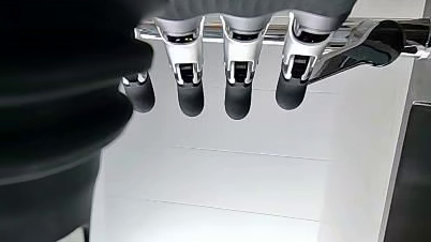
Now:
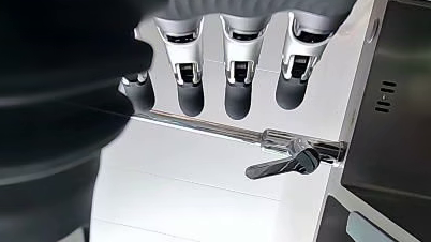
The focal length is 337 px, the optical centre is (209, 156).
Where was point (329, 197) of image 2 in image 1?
[414, 110]
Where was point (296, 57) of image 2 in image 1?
on the gripper
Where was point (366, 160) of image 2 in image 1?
out of view
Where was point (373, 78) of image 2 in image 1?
out of view
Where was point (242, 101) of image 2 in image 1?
on the gripper
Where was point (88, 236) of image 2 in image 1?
on the gripper
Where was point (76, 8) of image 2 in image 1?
on the gripper
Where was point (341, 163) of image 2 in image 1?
out of view
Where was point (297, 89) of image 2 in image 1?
on the gripper
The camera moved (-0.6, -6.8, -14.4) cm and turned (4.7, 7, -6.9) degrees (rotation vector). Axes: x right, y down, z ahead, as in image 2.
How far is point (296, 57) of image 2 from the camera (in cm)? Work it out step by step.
Same point in image 1: it moves with the camera, so can't triangulate
Depth by eye ≈ 14.7 cm
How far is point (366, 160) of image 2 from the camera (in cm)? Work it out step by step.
Same point in image 1: out of view, so can't triangulate
Depth by eye ≈ 51.9 cm
